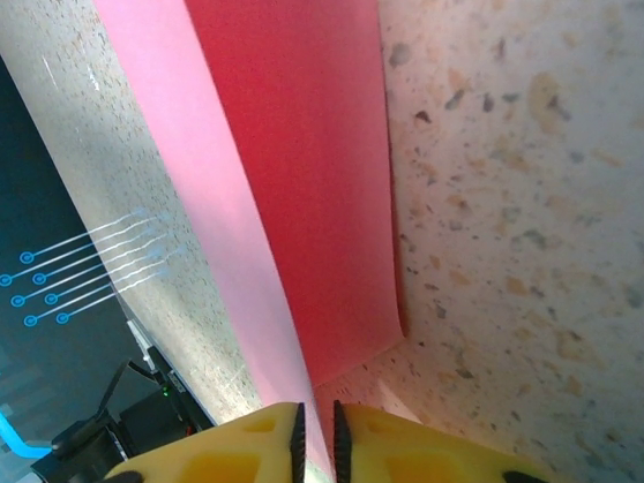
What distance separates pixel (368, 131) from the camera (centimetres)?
6 centimetres
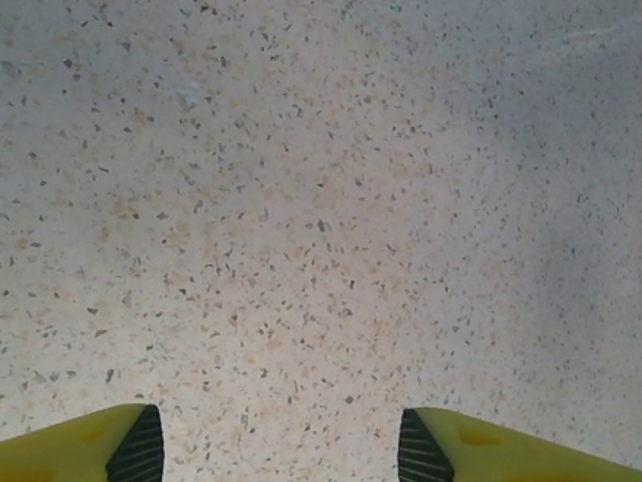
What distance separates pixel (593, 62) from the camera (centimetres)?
35 centimetres
